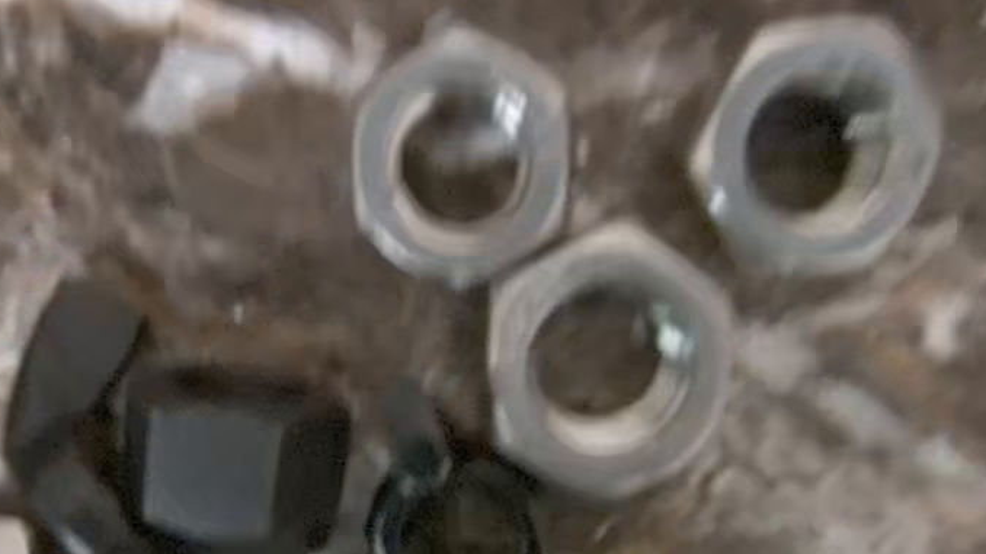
- Check whether the width of the silver nut seen at (828,76) is under 5.1 cm. (Y/N)
- Y.
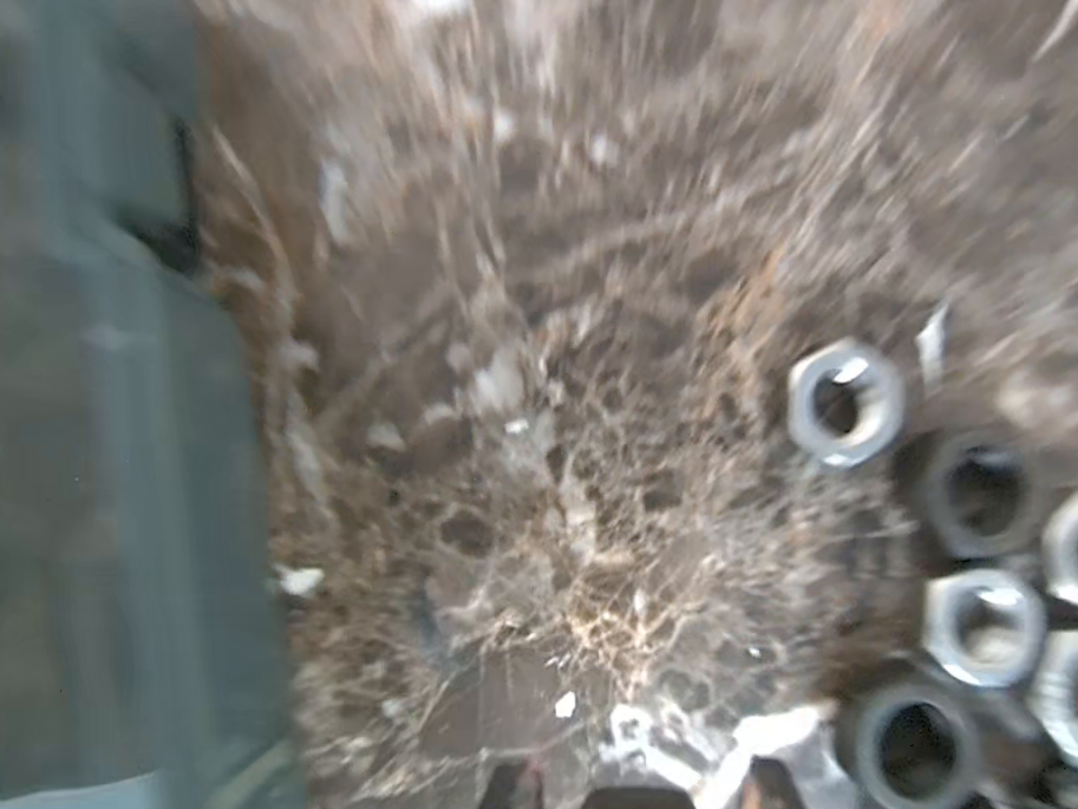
- Check whether the width of the black nut seen at (972,503) is under 1 cm. (Y/N)
- N.
